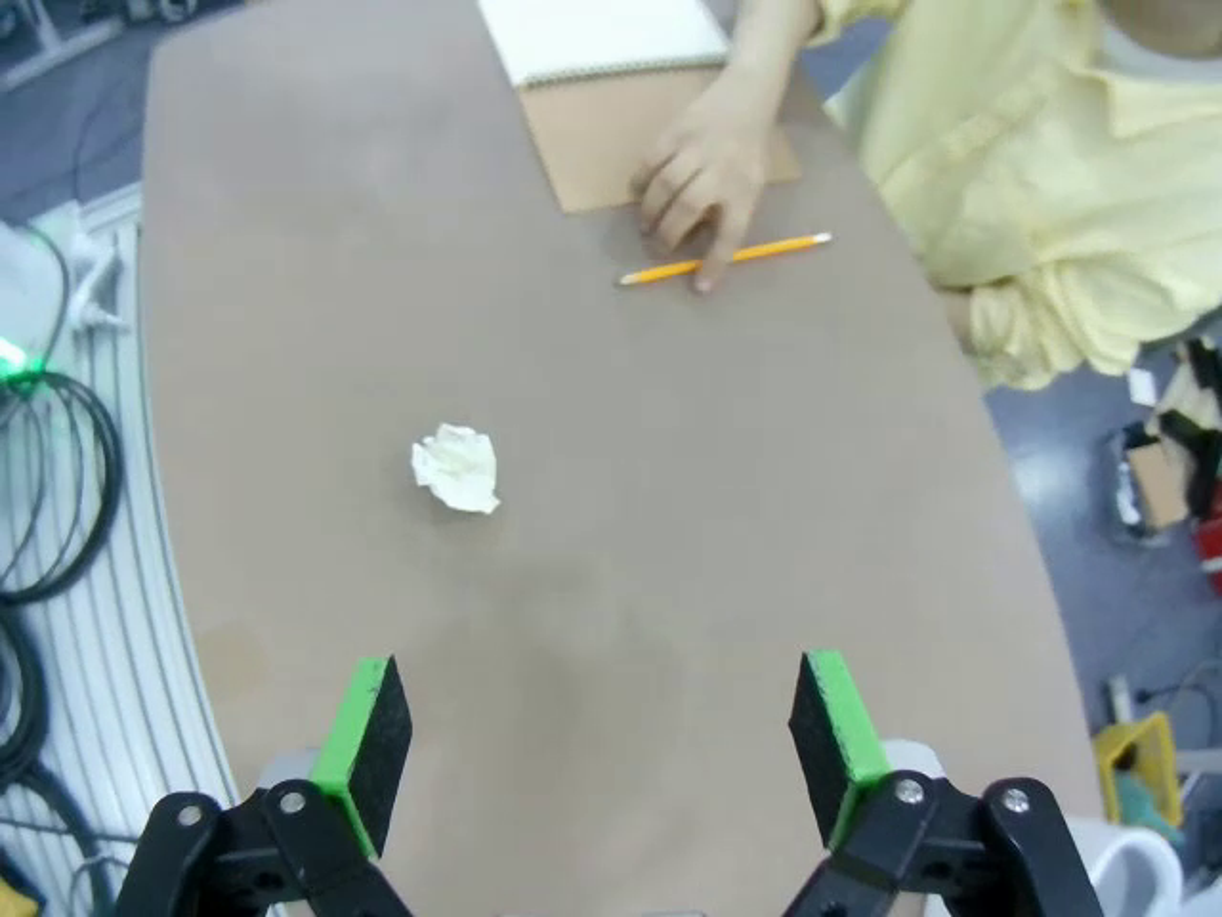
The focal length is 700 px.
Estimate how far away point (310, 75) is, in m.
0.487
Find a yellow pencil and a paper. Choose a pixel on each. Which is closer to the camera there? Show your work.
Yellow pencil: pixel (799, 243), depth ≈ 49.9 cm
Paper: pixel (455, 459), depth ≈ 40.0 cm
Compare the depths: 40.0 < 49.9
Closer to the camera: paper
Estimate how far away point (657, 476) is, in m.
0.443
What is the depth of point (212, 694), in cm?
36.6
